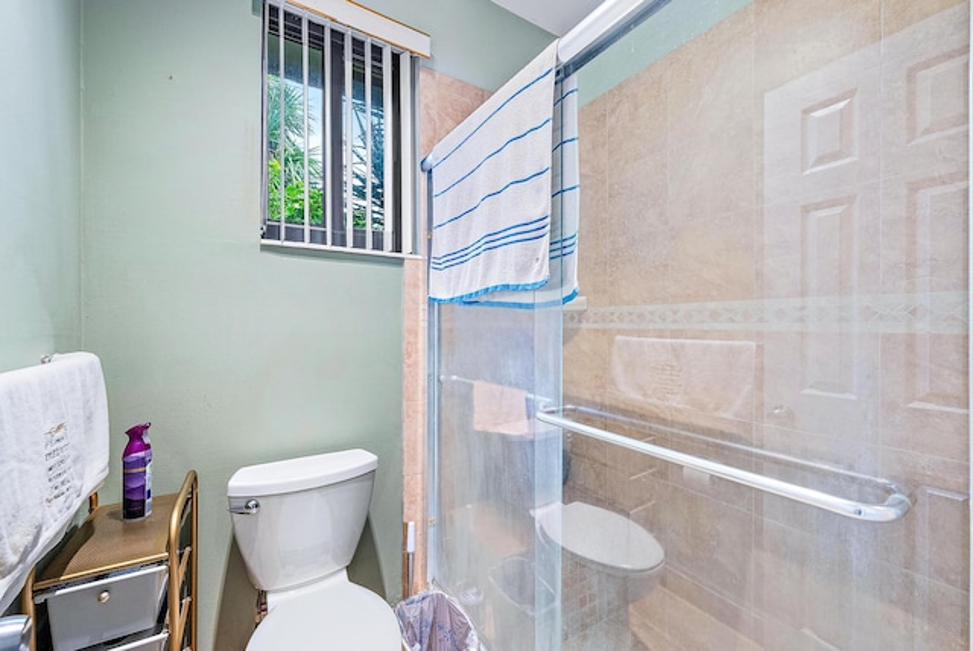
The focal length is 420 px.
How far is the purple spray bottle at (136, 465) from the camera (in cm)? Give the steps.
Edge pixels: (138, 424), (136, 520)
Real size ~ 23.2 cm
Apparent size = sqrt((138 - 136)**2 + (520 - 424)**2) = 96 px
Depth = focal length * real size / apparent size = 420 * 23.2 / 96 = 101.5 cm
